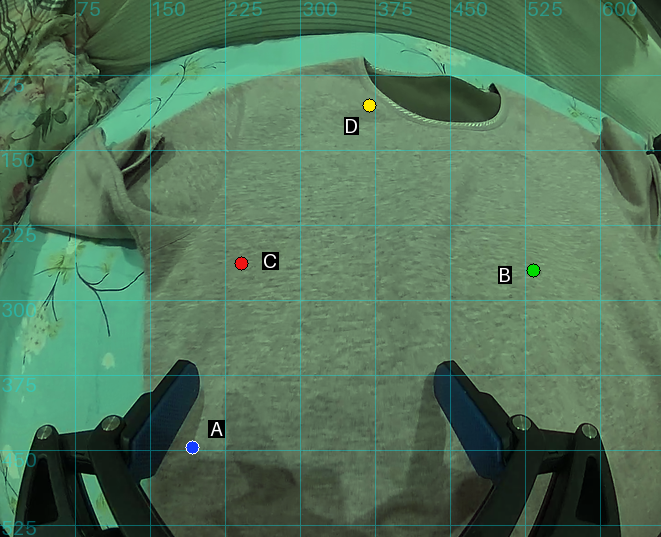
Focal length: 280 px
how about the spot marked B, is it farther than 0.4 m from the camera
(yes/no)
no
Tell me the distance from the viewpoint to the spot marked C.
0.158 m
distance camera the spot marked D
0.230 m
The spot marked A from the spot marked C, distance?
0.107 m
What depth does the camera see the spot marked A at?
0.109 m
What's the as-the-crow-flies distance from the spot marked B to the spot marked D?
0.196 m
